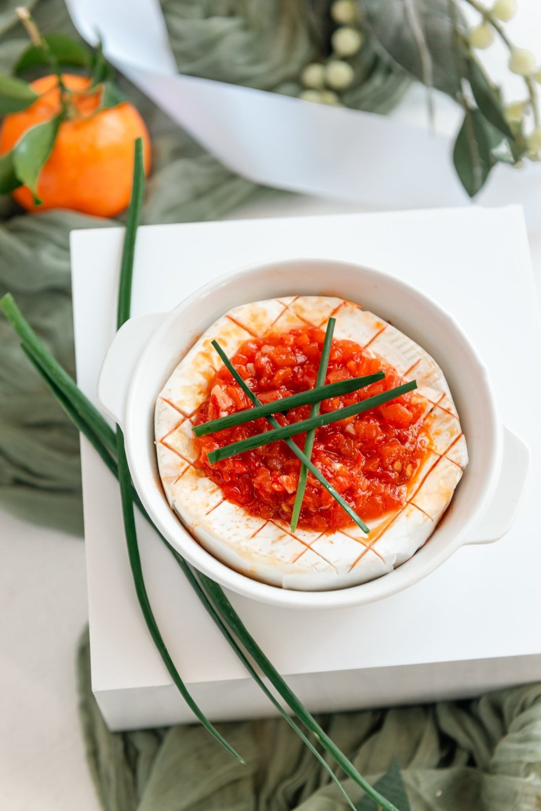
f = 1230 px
The front-to-back separation from the round wheel of brie seen at (347, 452) back to point (87, 288) is 71 mm.
The actual distance between the round wheel of brie seen at (347, 452) and the white ceramic baking dish seen at (393, 304) is close to 61 mm.
Judging by eye, the white ceramic baking dish is 469 mm from the camera.
In this image, the depth of the diced tomato topping is roughly 453 mm.
